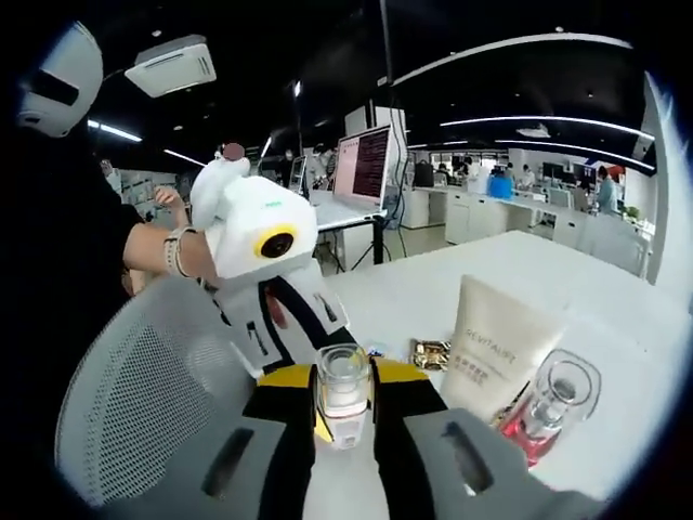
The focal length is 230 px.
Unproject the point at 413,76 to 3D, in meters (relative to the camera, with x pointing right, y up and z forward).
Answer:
(1.105, 2.943, 2.676)

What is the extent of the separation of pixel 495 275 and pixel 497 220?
2.163m

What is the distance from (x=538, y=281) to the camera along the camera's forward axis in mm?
421

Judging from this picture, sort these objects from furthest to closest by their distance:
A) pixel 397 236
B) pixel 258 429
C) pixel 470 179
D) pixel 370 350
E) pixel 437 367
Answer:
1. pixel 397 236
2. pixel 470 179
3. pixel 370 350
4. pixel 437 367
5. pixel 258 429

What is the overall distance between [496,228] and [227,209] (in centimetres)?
272.0

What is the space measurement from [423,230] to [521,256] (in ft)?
10.303

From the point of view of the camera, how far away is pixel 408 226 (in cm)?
366.5

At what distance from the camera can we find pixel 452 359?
11.0 centimetres

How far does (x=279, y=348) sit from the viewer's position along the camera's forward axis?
0.141 m

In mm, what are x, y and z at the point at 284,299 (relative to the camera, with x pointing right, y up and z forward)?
(-49, -33, 180)

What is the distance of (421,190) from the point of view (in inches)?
129.67

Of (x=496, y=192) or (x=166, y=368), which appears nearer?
(x=166, y=368)

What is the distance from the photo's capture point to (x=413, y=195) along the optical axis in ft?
11.236

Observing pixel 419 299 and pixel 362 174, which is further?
pixel 362 174

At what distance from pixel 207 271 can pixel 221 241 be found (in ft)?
0.198

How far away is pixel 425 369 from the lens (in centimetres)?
25.9

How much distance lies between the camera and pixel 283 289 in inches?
6.89

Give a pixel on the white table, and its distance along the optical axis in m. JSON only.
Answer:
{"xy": [433, 293], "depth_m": 0.443}
